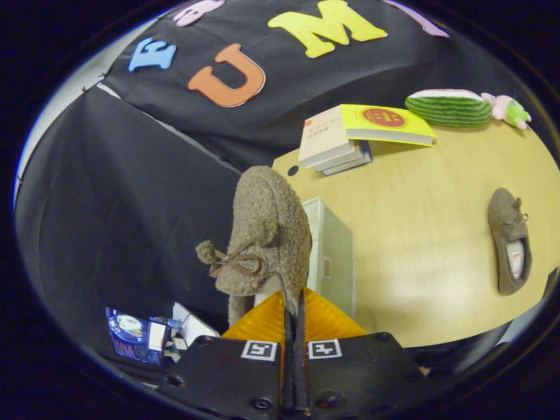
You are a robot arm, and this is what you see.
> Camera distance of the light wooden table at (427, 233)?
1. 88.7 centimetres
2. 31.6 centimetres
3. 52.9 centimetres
2. 31.6 centimetres
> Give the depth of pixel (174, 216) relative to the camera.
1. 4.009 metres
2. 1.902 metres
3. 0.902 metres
3. 0.902 metres
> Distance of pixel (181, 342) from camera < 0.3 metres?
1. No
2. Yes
1. No
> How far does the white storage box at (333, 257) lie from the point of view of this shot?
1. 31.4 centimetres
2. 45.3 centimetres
1. 31.4 centimetres
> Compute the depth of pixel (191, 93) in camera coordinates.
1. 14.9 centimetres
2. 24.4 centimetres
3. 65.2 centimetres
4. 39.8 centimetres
3. 65.2 centimetres
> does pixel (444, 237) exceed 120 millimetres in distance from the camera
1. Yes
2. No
1. Yes
